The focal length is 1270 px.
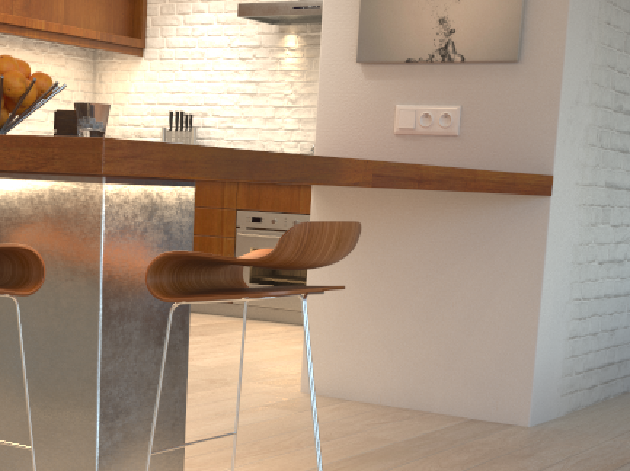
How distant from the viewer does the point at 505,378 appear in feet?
15.7

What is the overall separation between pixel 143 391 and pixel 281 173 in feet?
2.17

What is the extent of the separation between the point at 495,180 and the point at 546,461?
925 millimetres

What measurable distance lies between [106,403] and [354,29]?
7.91ft

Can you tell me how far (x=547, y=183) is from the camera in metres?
4.64

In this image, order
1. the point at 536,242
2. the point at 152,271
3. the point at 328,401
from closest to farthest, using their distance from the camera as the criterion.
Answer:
1. the point at 152,271
2. the point at 536,242
3. the point at 328,401

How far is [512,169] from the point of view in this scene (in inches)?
188

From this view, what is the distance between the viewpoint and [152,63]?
9018 mm

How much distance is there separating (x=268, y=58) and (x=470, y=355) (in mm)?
4120

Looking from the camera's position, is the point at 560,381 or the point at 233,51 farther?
the point at 233,51

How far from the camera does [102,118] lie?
3.15 metres

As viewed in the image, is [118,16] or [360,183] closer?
[360,183]

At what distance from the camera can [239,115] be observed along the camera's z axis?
28.4ft

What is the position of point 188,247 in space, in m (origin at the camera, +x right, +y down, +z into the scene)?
(-0.33, 0.03, 3.36)

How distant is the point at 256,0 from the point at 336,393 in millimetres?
4078

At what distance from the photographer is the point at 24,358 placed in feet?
9.68

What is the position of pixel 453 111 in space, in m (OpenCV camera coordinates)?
(0.51, -0.45, 4.88)

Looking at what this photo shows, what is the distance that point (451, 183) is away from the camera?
13.0 feet

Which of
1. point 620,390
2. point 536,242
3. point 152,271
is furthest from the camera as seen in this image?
point 620,390

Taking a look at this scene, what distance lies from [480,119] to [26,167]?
8.25 ft

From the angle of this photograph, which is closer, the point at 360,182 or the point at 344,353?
the point at 360,182

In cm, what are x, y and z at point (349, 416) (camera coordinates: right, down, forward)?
(13, 68, 473)

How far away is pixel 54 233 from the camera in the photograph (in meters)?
3.13
